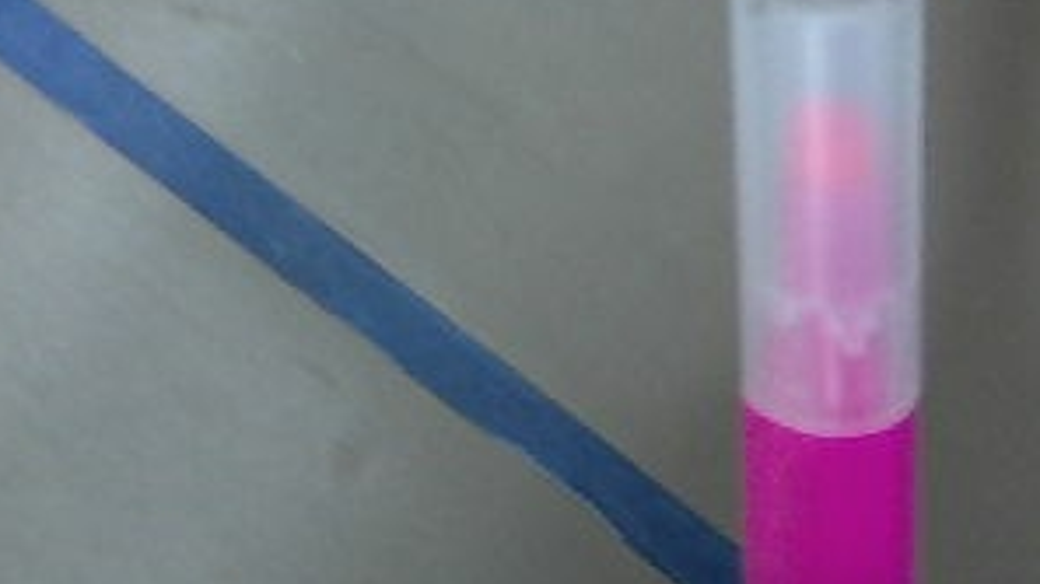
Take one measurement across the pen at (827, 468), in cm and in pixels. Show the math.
Actual size ≈ 1.4 cm
Endpoints: (747, 468), (912, 468)
Size in pixels = 912 − 747 = 165 px
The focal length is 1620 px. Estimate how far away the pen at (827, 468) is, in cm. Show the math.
Distance = focal length × actual size / size in pixels = 1620 × 1.4 / 165 = 13.7 cm
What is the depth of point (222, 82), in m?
0.23
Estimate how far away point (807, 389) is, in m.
0.14
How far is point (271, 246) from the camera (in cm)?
23.0
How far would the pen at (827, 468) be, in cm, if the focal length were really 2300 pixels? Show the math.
Distance = focal length × actual size / size in pixels = 2300 × 1.4 / 165 = 19.5 cm
